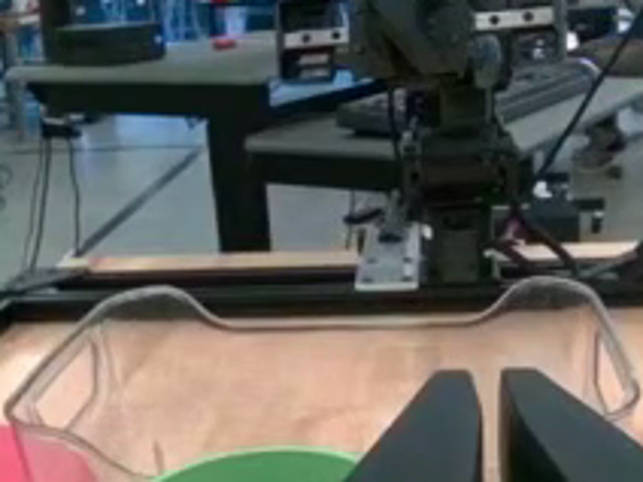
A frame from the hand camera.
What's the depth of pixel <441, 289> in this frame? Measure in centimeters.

76.3 cm

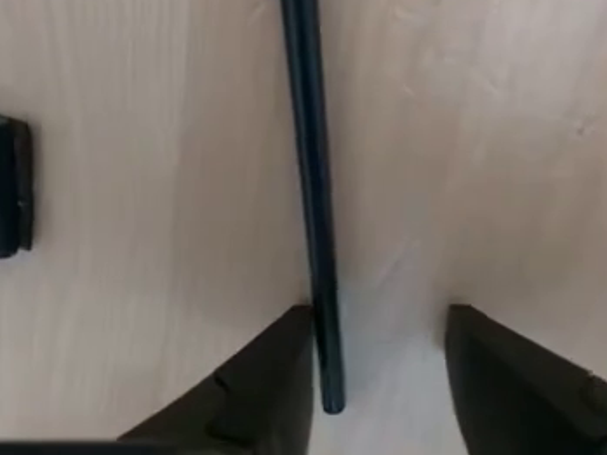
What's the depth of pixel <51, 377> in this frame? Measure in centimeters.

10.5 cm

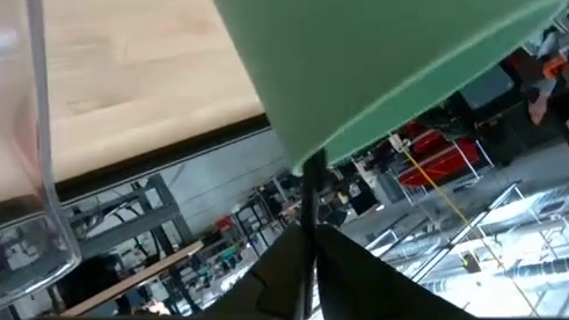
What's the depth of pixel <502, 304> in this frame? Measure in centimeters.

385.7 cm

